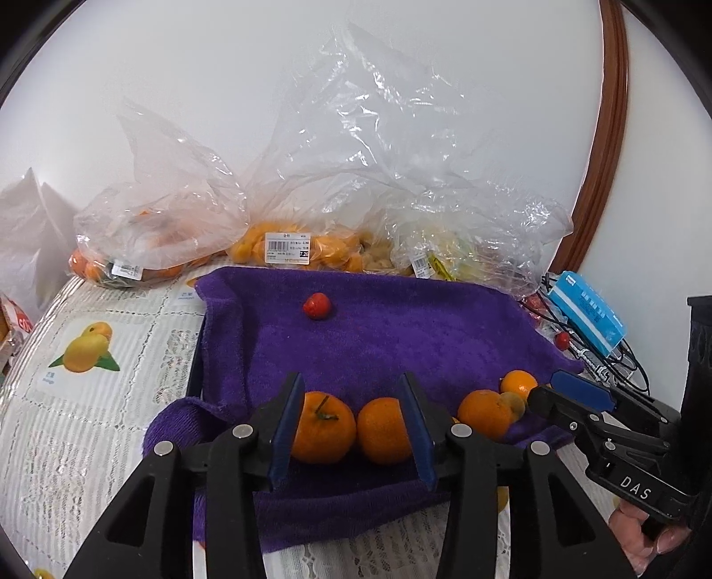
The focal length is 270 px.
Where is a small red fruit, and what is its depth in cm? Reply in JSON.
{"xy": [317, 305], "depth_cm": 24.6}
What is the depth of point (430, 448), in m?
0.070
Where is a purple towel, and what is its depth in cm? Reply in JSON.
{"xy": [378, 338], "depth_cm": 25.1}
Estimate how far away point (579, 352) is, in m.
0.292
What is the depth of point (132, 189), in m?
0.174
